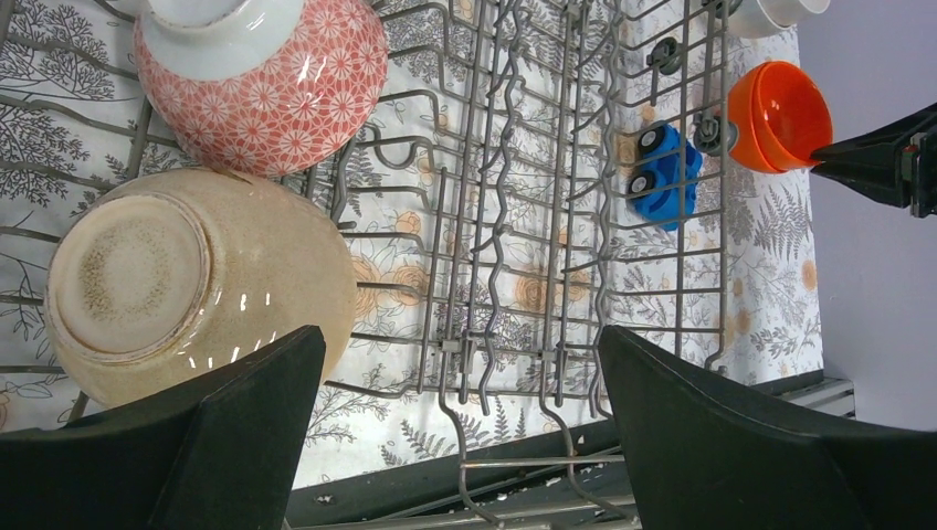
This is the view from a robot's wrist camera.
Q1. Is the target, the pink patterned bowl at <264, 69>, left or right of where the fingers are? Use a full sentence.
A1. Measured against the claw, the pink patterned bowl at <264, 69> lies left.

